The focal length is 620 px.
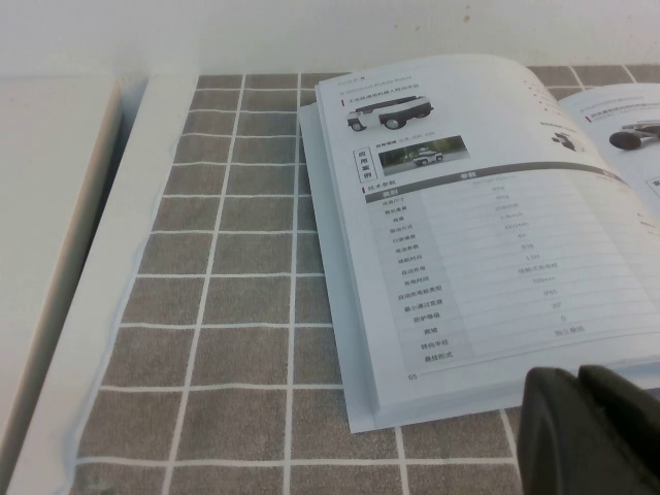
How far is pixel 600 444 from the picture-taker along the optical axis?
8.3cm

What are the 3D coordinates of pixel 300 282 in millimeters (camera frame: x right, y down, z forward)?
(-16, 16, 380)

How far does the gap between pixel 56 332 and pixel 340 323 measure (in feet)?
0.538

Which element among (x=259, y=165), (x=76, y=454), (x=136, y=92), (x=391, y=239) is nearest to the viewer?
(x=76, y=454)

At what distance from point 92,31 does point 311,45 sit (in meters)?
0.201

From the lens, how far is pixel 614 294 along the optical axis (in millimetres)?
319

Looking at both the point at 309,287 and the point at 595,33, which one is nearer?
the point at 309,287

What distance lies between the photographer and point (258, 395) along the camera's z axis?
0.314m

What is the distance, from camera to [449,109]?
460mm

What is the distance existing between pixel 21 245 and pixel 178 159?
0.136m

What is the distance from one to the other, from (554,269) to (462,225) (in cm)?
5.8

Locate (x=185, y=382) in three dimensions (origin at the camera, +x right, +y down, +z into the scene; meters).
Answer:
(-0.072, 0.065, 0.320)

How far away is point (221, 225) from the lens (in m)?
0.424

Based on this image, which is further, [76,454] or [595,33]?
[595,33]

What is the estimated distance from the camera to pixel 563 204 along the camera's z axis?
0.369m

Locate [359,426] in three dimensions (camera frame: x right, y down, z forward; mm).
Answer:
(16, 82, 300)

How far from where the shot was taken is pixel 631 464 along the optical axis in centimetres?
7.8

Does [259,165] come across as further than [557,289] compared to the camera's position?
Yes

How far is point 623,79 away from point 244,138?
1.218 feet

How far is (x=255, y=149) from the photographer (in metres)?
0.504

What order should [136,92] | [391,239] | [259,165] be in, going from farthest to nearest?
[136,92] → [259,165] → [391,239]

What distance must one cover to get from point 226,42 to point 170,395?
388mm

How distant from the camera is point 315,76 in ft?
2.002
